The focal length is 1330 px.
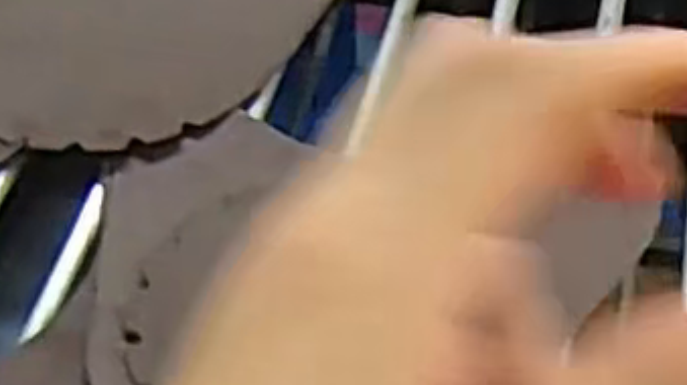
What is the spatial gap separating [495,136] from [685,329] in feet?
0.131

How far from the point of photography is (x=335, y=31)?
76.8cm

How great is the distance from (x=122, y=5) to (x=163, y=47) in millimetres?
42

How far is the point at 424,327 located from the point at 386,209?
0.71 inches

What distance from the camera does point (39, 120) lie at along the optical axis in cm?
70.6

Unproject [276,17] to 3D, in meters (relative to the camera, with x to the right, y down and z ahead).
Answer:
(-0.039, -0.103, 0.778)

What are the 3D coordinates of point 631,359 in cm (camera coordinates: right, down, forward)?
(4.2, 2.5, 20.3)

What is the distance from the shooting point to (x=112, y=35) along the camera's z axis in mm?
756

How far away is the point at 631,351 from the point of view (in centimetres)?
20.3

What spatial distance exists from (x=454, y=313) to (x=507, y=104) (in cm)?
3.4

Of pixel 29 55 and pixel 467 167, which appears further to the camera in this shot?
pixel 29 55

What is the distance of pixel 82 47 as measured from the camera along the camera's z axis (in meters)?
0.745

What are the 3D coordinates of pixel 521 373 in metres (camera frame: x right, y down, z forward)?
(0.027, 0.028, 0.210)

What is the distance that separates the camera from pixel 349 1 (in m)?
0.785

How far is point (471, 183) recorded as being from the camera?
0.668 ft

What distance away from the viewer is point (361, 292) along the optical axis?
0.197m

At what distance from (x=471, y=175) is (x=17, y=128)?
1.724 feet

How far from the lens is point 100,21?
762mm
